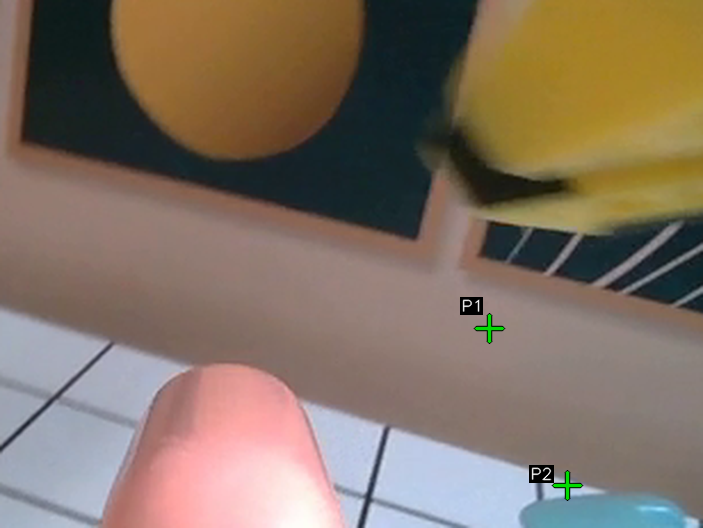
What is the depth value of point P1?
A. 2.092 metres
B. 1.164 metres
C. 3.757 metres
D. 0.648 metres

D.

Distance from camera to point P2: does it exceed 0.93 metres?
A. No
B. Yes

A.

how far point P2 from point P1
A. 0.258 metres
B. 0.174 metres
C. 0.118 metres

C.

